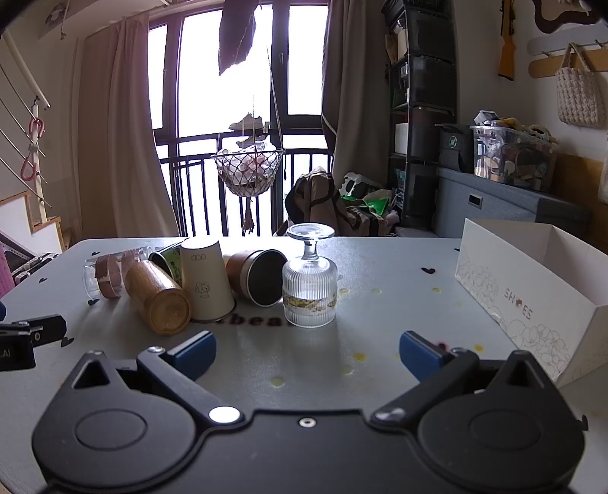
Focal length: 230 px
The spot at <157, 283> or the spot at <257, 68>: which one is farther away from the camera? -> Probably the spot at <257, 68>.
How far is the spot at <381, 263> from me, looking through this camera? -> The camera is 450 mm from the spot at <381, 263>.
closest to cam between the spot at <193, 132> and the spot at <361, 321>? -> It's the spot at <361, 321>.
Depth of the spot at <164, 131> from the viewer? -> The depth is 1551 mm.
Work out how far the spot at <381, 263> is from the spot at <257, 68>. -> Around 1779 mm.
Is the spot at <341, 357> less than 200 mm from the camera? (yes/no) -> no
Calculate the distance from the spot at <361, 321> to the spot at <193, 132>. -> 1945 mm or so.
